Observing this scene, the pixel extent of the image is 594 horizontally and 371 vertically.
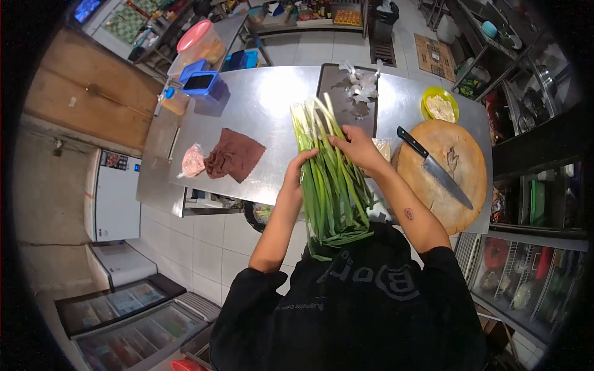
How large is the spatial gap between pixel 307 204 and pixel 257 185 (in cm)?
31.4

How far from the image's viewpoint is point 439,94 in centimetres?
55.7

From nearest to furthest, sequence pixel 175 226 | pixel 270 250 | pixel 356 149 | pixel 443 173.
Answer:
pixel 356 149, pixel 270 250, pixel 443 173, pixel 175 226

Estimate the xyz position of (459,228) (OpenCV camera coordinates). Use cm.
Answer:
(49.8, 13.4, 44.9)

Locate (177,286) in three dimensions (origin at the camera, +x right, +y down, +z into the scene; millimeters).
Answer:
(-1222, 962, 1345)

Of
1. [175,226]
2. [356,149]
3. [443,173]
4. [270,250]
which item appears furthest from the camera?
[175,226]

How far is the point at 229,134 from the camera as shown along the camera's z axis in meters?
0.704

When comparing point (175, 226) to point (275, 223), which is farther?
point (175, 226)

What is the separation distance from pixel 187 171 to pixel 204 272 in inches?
47.31

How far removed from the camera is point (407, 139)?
0.498 m

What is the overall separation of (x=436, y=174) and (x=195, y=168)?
864mm

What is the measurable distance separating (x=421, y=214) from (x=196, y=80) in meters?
0.926

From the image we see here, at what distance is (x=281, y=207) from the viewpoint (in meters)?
0.431

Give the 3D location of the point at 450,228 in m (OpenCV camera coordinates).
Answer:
(0.461, 0.132, 0.458)

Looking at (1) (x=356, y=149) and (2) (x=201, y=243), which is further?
(2) (x=201, y=243)

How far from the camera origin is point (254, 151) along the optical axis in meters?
0.688

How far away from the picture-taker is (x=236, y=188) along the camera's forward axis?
0.685m

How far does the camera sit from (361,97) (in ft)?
1.911

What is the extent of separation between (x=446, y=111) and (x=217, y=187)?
3.091ft

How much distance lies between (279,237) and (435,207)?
466 mm

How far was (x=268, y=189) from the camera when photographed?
2.220 feet

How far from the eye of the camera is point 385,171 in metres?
0.331
